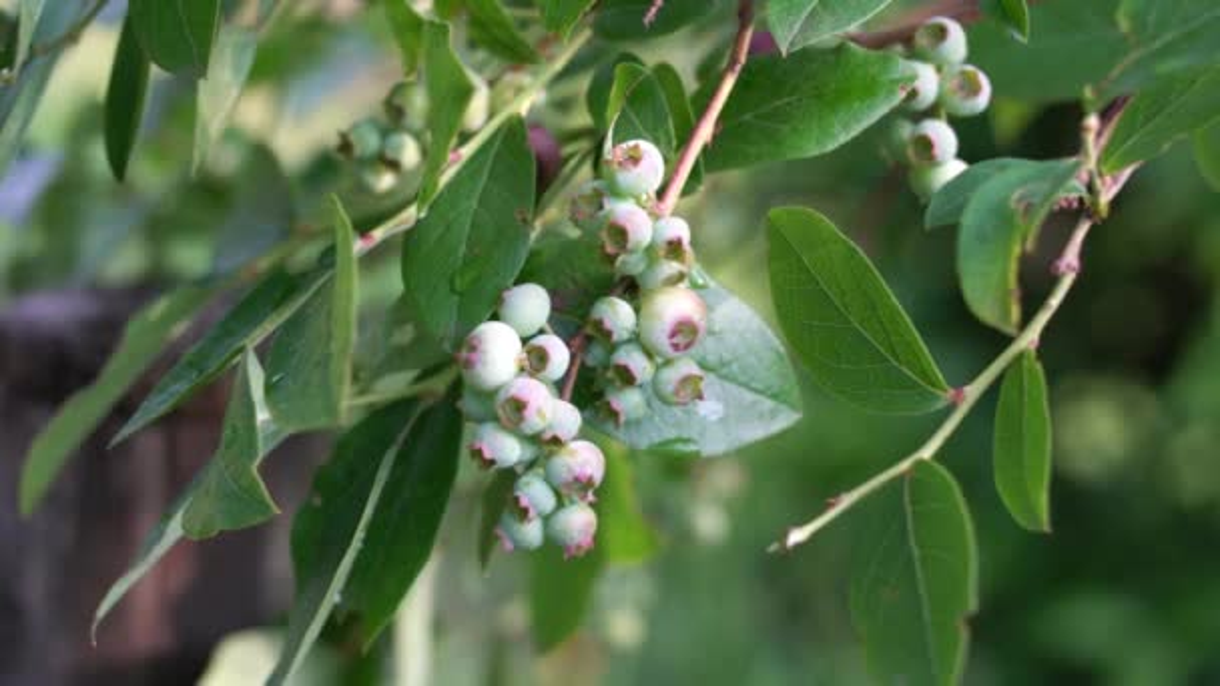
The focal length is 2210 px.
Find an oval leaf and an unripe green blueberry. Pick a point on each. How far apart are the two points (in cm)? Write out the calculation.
Oval leaf: at (847, 317), depth ≈ 35.7 cm
Unripe green blueberry: at (673, 321), depth ≈ 32.8 cm
Difference across the image ≈ 2.9 cm
Depth difference = 35.7 − 32.8 = 2.9 cm
Distance = √(difference across the image² + depth difference²) = √(2.9² + 2.9²) = 4.1 cm
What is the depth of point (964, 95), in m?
0.372
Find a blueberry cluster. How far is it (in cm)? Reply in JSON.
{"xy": [657, 293], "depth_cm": 33.1}
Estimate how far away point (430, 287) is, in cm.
34.7
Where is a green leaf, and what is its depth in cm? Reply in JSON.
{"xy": [404, 520], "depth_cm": 36.9}
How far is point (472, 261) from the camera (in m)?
0.347
